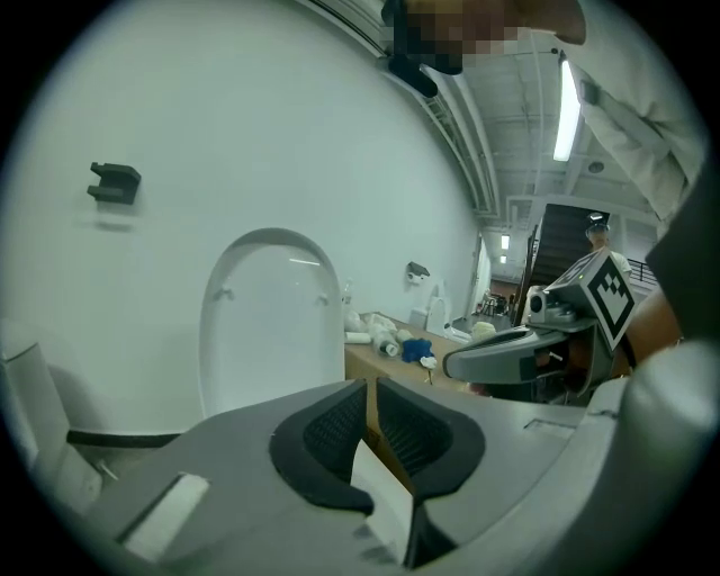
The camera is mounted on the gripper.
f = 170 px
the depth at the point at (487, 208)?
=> around 96.7 inches
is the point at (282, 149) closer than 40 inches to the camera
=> yes
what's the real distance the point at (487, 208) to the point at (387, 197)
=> around 104.0 inches
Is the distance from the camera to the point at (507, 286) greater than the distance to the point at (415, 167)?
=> yes
